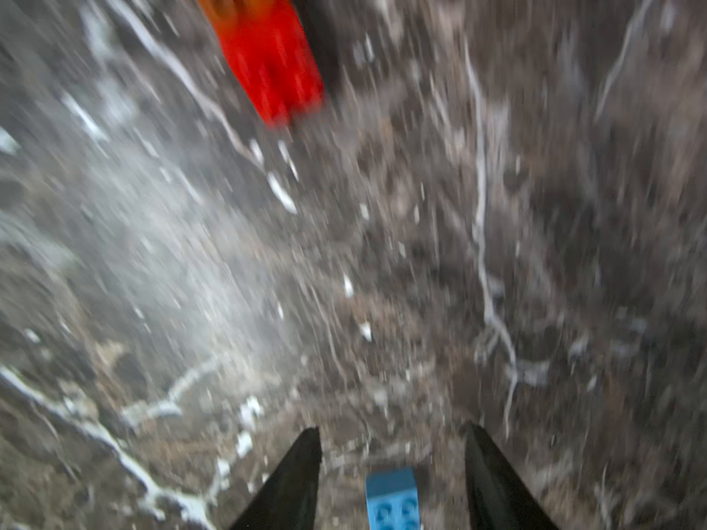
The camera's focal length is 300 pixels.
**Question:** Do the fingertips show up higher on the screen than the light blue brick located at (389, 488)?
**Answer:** Yes.

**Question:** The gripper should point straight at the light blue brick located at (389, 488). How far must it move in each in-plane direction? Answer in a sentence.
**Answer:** It needs 0.001 m to the right and 0.111 m down.

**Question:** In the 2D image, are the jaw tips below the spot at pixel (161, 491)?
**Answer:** No.

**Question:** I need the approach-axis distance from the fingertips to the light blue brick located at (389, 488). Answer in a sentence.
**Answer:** It's 0.049 m.

